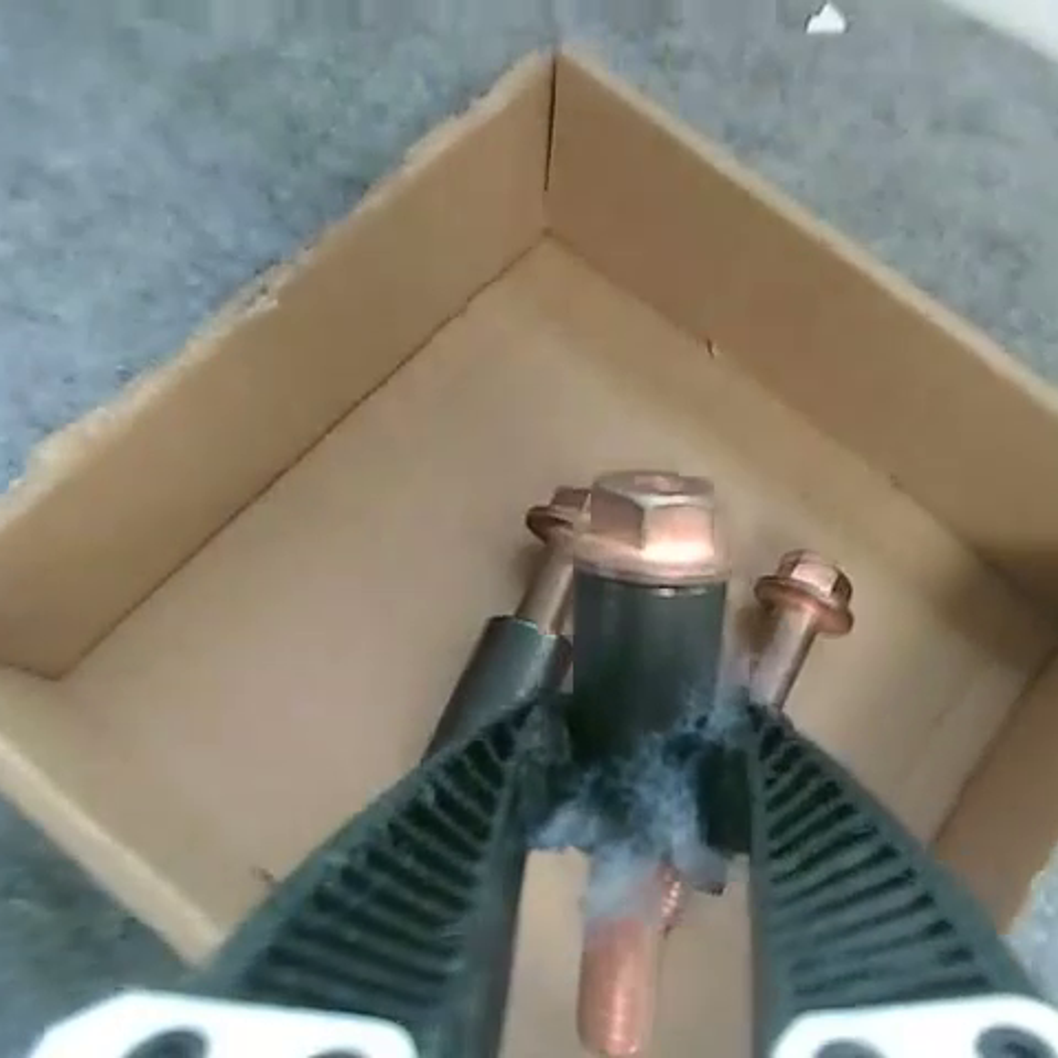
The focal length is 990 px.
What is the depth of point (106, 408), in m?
0.154
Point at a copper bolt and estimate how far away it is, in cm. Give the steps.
Position in the image: (807, 594)
Edge pixels: (768, 629), (845, 632)
Span in pixels = √((845 − 768)² + (632 − 629)²) = 77 px
True span ≈ 1.6 cm
Distance from the camera = focal length × true span ÷ span in pixels = 990 × 1.6 ÷ 77 = 20.6 cm
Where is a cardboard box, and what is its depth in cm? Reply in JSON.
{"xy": [210, 622], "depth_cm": 19.2}
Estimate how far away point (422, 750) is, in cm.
18.9
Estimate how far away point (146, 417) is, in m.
0.158
